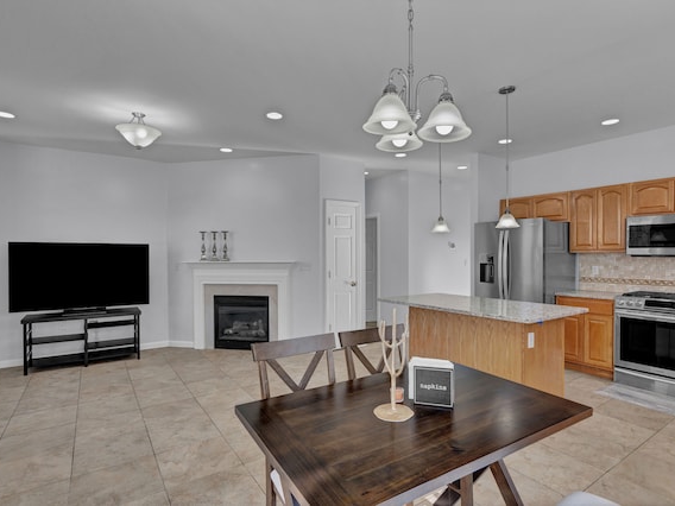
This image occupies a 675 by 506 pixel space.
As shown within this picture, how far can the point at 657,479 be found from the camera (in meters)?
2.34

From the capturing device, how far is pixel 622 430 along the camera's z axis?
297 cm

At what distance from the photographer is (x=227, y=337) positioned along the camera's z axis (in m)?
5.71

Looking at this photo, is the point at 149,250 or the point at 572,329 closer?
the point at 572,329

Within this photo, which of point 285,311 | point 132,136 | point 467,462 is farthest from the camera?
point 285,311

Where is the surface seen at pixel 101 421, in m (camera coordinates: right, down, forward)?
(-1.96, 1.40, 3.27)

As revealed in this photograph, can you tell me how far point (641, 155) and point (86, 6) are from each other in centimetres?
524

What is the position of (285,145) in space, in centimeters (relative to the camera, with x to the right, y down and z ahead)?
(-65, -136, 494)

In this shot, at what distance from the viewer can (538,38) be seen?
242 cm

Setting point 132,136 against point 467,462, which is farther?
point 132,136

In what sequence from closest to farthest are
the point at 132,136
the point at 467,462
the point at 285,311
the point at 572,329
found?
the point at 467,462 → the point at 132,136 → the point at 572,329 → the point at 285,311

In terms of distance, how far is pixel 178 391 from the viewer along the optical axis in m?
3.94

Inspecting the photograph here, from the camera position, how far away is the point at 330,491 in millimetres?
1059

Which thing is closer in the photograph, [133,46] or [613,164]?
[133,46]

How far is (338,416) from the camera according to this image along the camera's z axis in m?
1.54

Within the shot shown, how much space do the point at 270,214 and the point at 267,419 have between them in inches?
167

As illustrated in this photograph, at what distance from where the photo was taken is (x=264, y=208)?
5.56 metres

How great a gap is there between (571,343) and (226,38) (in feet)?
15.0

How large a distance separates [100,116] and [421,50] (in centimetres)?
314

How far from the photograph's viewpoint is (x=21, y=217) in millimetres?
4841

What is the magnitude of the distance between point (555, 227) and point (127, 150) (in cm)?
545

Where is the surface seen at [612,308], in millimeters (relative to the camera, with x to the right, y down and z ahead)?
(2891, 580, 4046)

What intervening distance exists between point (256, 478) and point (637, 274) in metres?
4.55
